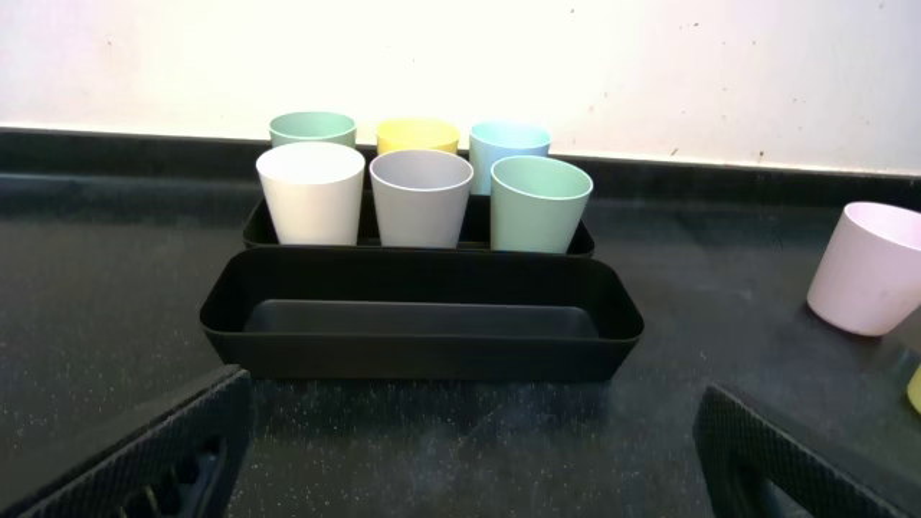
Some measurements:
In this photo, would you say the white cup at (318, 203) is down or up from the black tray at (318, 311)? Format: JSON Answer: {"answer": "up"}
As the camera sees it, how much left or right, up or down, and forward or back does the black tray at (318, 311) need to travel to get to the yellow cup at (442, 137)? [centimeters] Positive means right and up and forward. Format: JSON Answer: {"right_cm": 8.8, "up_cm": 15.8, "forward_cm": 11.8}
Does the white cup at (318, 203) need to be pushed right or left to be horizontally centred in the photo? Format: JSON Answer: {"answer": "right"}
